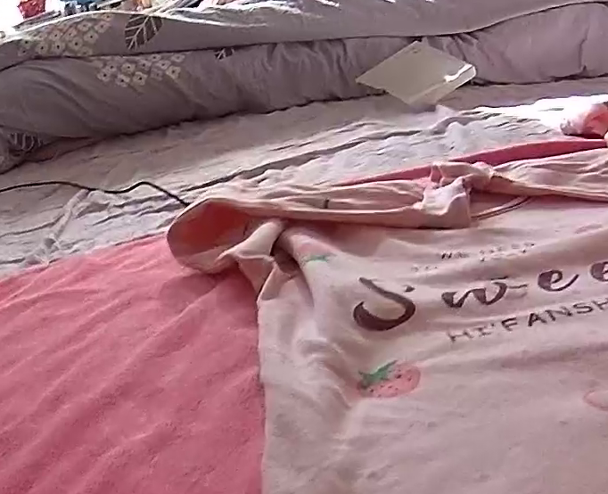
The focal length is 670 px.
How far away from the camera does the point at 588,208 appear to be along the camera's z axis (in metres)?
0.49

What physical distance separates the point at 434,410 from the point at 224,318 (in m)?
0.16

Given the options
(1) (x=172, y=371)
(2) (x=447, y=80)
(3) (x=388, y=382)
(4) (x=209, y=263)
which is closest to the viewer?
(3) (x=388, y=382)

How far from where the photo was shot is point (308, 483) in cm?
23.3

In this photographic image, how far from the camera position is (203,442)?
279 mm

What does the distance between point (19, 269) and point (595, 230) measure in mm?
490

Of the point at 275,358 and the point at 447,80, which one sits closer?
the point at 275,358

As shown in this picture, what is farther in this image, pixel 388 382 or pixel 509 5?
pixel 509 5

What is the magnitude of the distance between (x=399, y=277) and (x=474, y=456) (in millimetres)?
180

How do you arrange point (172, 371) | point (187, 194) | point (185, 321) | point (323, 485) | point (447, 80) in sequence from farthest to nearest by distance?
point (447, 80), point (187, 194), point (185, 321), point (172, 371), point (323, 485)

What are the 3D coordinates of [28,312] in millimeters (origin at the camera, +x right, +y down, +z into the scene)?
(-206, 45, 469)

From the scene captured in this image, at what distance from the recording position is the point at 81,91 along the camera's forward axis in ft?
3.43

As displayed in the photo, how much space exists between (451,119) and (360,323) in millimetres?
567

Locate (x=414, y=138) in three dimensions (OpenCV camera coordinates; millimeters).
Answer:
(135, -135, 808)

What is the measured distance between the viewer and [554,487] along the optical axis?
0.700 feet

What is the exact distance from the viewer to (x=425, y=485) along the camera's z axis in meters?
0.23

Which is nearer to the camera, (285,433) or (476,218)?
(285,433)

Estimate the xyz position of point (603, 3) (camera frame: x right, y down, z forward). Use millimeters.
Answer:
(568, -480, 1114)

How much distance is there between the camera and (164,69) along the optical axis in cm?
106.2

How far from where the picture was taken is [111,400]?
0.33 m

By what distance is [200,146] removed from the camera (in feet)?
3.10

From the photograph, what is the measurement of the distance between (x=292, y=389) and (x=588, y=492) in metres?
0.14

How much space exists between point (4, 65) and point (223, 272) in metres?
0.81
